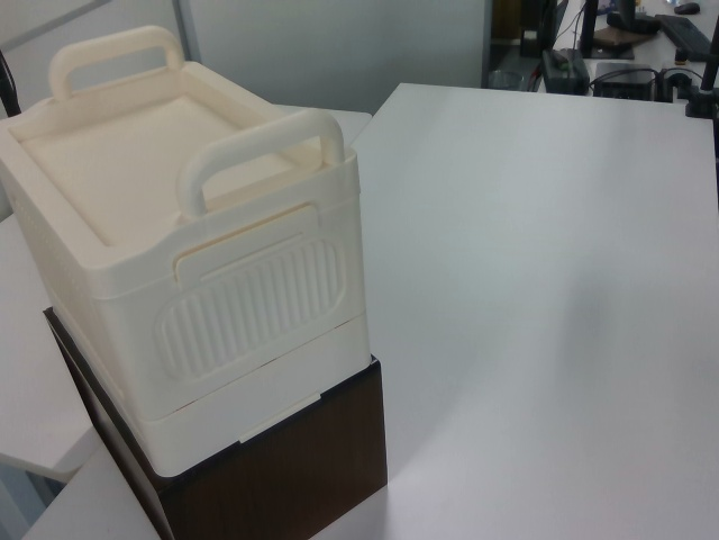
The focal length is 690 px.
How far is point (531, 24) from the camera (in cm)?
92.5
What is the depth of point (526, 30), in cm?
94.6
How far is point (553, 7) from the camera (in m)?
1.01
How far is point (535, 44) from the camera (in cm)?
96.1
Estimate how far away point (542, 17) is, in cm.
94.0
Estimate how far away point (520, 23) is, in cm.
92.9
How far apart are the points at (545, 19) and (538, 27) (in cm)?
10.2
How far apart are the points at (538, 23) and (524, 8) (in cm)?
2.9
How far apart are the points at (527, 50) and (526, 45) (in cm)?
0.7
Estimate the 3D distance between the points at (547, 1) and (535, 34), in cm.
4.5
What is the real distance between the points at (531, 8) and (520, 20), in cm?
2.1
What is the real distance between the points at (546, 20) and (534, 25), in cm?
12.1
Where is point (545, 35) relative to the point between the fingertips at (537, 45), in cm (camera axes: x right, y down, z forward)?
2.0, -2.5, 3.0
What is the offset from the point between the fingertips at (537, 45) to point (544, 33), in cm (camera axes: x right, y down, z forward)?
1.8, -2.8, 2.9
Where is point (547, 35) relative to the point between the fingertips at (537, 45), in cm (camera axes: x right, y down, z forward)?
2.3, -2.5, 2.9
